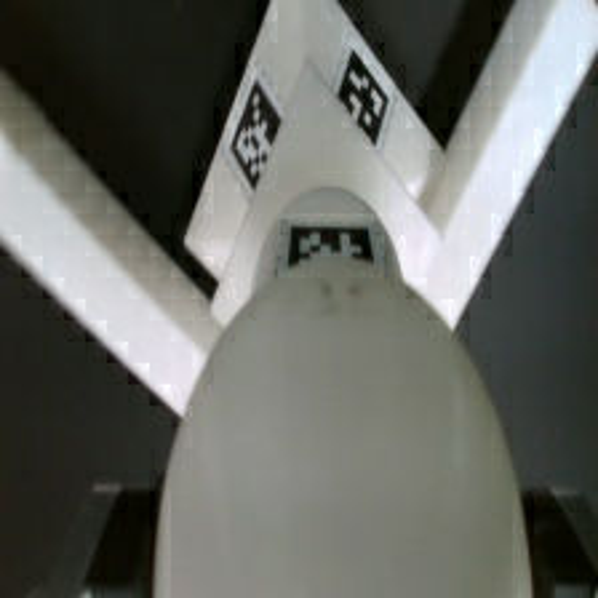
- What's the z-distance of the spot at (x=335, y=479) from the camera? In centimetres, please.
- Approx. 6.3 cm
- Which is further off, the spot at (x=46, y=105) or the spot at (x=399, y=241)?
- The spot at (x=46, y=105)
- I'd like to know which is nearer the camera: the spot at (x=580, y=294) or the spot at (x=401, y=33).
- The spot at (x=401, y=33)
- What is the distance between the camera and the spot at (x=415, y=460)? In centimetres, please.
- Approx. 6.4 cm
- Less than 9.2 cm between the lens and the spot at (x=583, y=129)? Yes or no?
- No
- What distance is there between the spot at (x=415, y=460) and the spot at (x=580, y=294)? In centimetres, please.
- Approx. 19.6 cm
